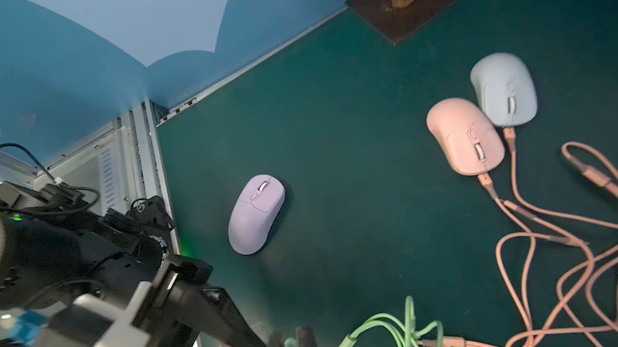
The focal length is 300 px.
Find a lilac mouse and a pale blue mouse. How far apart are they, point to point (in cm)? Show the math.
Lilac mouse: at (255, 215), depth ≈ 41.1 cm
Pale blue mouse: at (504, 90), depth ≈ 37.9 cm
Offset in the image plane ≈ 35.4 cm
Depth offset = 41.1 − 37.9 = 3.2 cm
Total distance = √(offset in the image plane² + depth offset²) = √(35.4² + 3.2²) = 35.5 cm
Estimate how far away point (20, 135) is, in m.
0.576
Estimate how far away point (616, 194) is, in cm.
32.3
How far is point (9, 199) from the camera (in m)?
0.255
